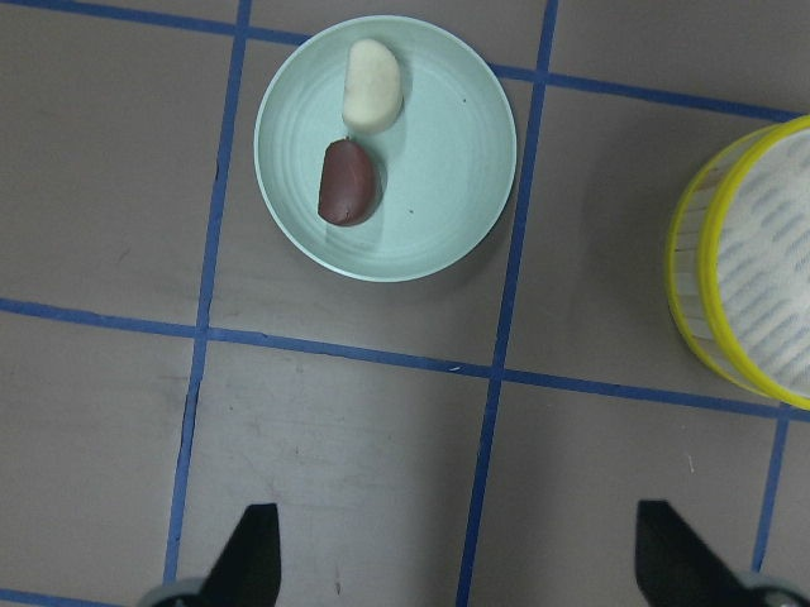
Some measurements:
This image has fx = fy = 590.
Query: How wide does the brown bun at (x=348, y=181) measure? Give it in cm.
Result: 4.1 centimeters wide.
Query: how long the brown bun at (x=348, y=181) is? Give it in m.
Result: It measures roughly 0.062 meters.
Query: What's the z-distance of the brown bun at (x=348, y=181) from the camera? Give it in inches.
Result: 16.9 inches.
